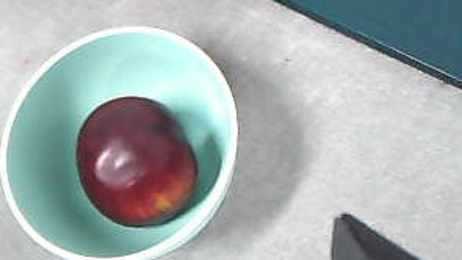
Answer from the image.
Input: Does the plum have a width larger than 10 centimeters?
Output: No.
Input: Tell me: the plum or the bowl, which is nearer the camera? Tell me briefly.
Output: Comparing the plum with the bowl, the nearer to the camera is the plum.
